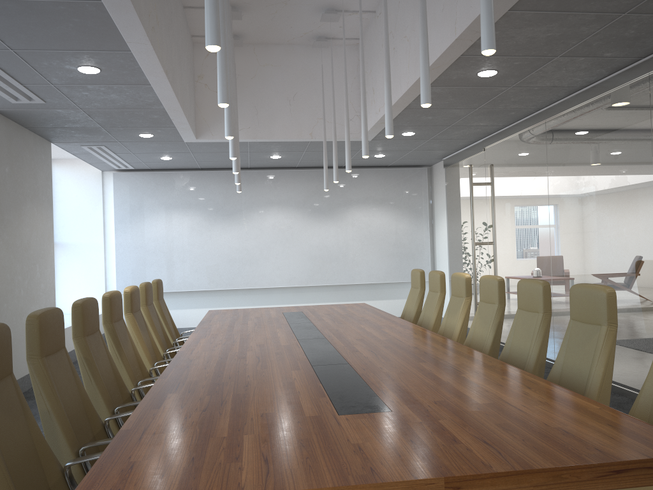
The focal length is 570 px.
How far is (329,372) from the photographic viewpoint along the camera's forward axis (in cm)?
367

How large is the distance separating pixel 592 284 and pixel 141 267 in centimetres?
953

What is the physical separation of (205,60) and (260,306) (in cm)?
531

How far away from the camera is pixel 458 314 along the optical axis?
5.99m

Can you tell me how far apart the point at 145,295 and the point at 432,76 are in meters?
3.92

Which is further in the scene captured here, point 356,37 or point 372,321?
point 356,37

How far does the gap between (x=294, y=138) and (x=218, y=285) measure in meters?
4.11

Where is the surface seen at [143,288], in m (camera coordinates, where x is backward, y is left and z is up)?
(-6.29, 2.04, -0.48)

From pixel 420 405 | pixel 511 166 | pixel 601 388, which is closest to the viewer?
pixel 420 405

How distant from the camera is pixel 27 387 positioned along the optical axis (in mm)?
7451

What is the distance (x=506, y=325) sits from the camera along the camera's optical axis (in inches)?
354

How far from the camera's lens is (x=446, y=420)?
2572 millimetres

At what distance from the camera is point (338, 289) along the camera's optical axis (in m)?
12.3

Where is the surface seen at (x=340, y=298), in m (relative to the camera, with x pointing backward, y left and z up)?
(-12.26, -0.30, -1.15)

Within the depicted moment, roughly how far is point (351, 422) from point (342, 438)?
21cm

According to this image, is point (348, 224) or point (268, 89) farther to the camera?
point (348, 224)

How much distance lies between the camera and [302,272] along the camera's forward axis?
1196 cm

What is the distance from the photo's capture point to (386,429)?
2473 mm

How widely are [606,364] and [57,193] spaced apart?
1089cm

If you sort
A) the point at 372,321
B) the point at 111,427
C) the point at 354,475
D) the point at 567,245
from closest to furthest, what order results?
the point at 354,475
the point at 111,427
the point at 372,321
the point at 567,245

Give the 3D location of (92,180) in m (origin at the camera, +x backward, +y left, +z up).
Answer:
(-11.58, 4.79, 1.33)

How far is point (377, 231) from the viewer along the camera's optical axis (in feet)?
40.0
